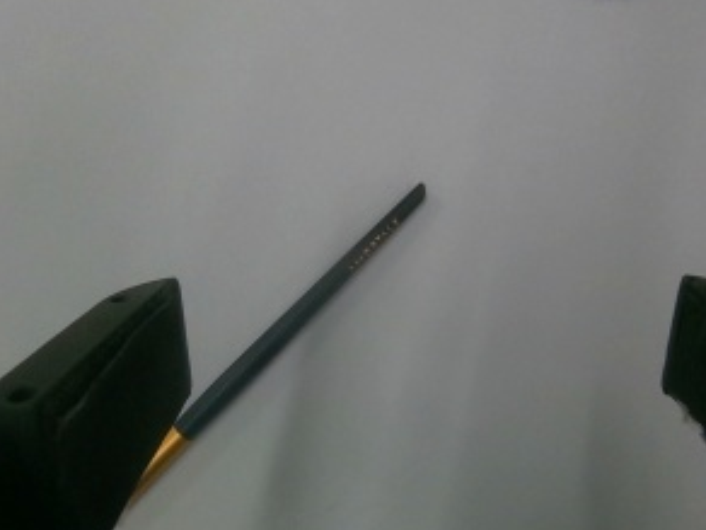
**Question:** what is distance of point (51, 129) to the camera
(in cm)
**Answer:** 18.7cm

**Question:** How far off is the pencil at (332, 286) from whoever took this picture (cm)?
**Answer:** 17.1cm

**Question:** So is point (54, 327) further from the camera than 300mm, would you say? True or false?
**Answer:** false

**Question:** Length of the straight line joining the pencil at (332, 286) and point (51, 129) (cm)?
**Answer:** 11.4cm

